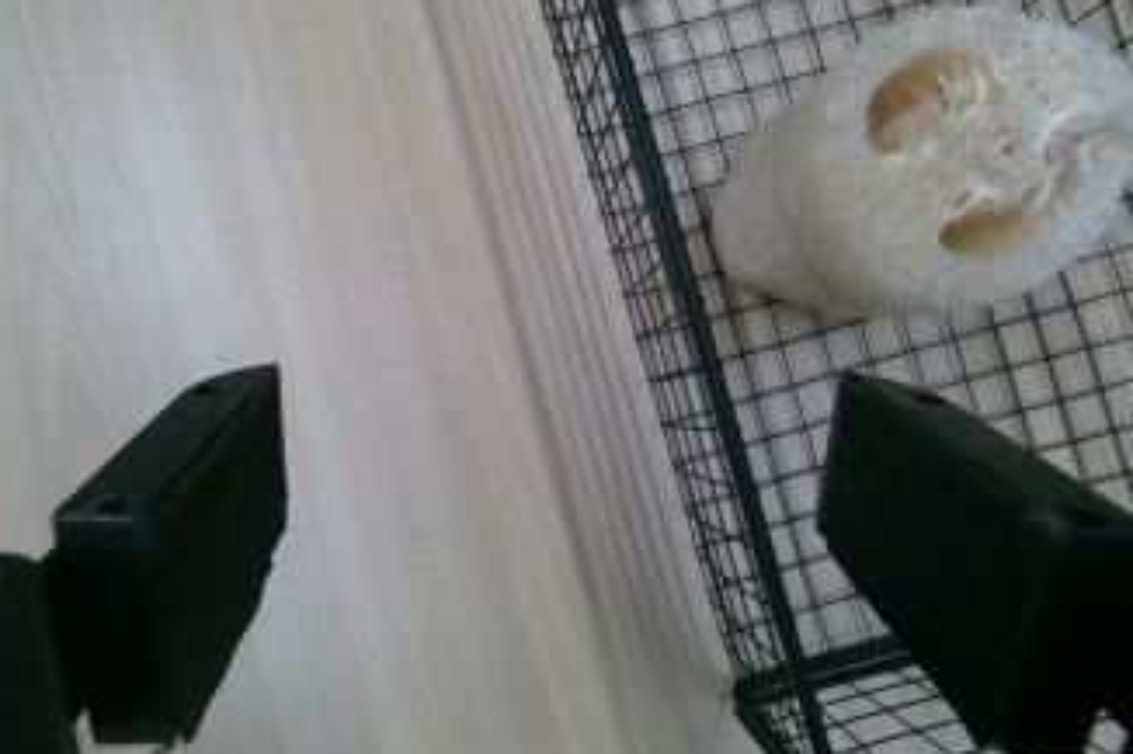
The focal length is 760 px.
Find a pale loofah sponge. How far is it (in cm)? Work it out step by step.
Location: (922, 189)
Edge pixels: (849, 54), (1011, 296)
Span in pixels = sqrt((1011 - 849)^2 + (296 - 54)^2) = 291 px
Physical span ≈ 6.0 cm
Depth = focal length * physical span / span in pixels = 760 * 6.0 / 291 = 15.7 cm
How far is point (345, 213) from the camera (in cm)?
23.8
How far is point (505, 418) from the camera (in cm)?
23.1
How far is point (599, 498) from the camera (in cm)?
22.9
